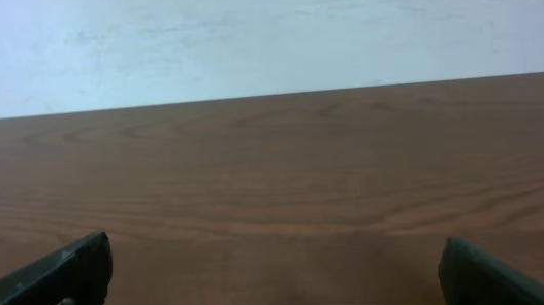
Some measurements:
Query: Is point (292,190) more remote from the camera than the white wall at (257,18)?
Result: No
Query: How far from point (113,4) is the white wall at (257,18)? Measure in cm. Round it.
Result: 25 cm
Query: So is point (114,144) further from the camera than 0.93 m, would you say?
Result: No
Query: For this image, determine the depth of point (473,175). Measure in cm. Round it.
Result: 36 cm
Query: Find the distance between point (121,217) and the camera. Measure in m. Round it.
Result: 0.38 m
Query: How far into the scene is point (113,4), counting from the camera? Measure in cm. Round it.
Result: 56 cm
